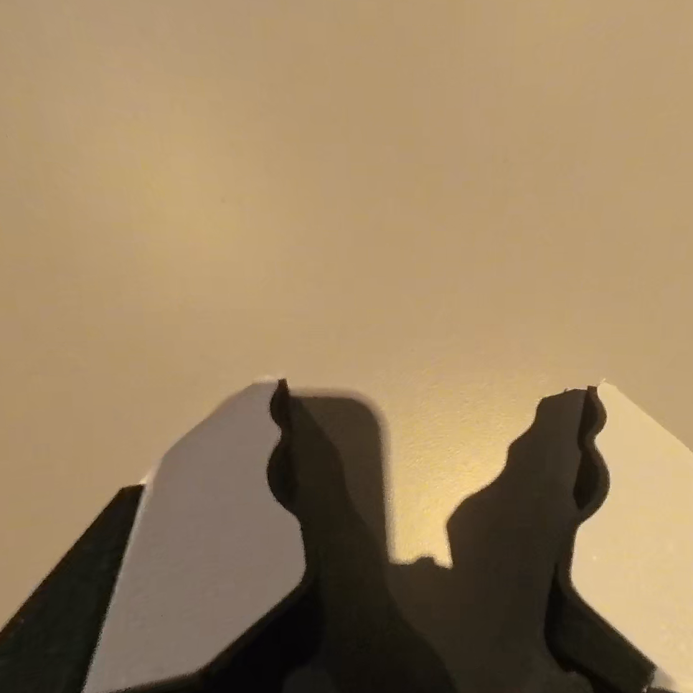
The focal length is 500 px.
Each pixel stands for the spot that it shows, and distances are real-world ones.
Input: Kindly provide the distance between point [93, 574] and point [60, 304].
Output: Approx. 4.3 inches
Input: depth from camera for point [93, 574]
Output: Approx. 2.9 inches
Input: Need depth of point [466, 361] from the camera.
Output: Approx. 5.7 inches
